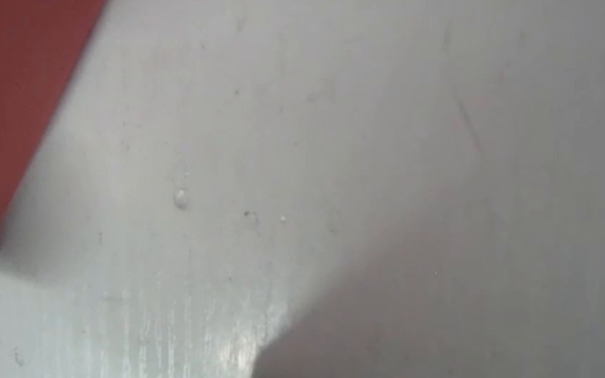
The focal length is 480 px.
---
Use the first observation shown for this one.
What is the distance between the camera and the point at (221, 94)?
88 millimeters
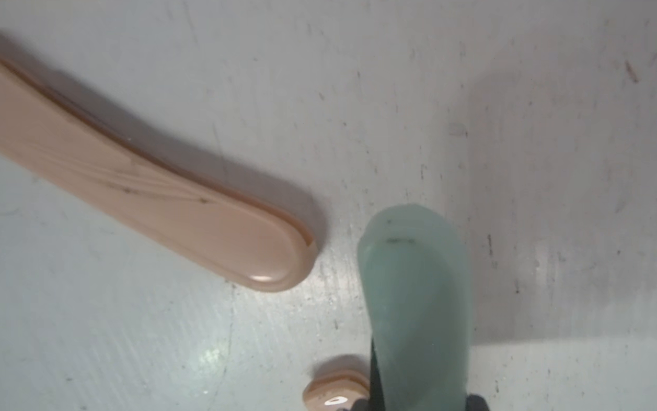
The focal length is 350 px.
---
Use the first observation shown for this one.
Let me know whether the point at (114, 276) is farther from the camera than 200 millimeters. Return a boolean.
false
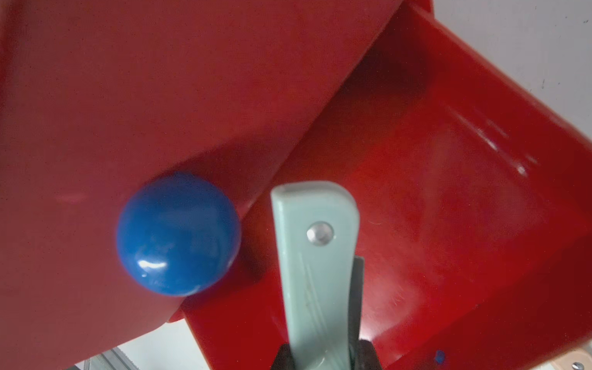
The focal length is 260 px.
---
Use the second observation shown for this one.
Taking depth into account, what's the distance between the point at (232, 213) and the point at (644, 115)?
107 millimeters
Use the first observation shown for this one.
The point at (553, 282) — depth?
85 millimeters
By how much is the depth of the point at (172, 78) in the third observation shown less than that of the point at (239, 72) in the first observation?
26 millimeters
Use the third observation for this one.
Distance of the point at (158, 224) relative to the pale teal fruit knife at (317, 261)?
42 millimeters
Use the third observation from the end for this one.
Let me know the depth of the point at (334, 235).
91 millimeters
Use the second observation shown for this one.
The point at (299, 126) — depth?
94 millimeters
